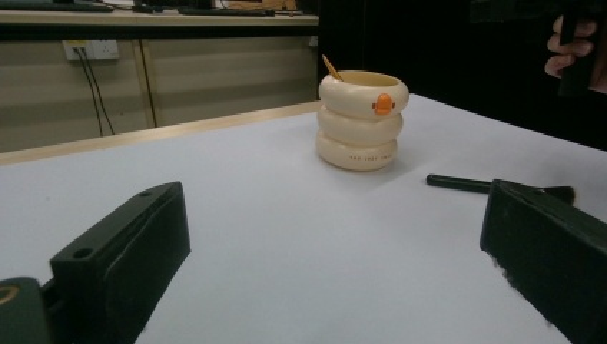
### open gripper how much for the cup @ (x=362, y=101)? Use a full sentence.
The real width of the cup @ (x=362, y=101) is roughly 96 mm.

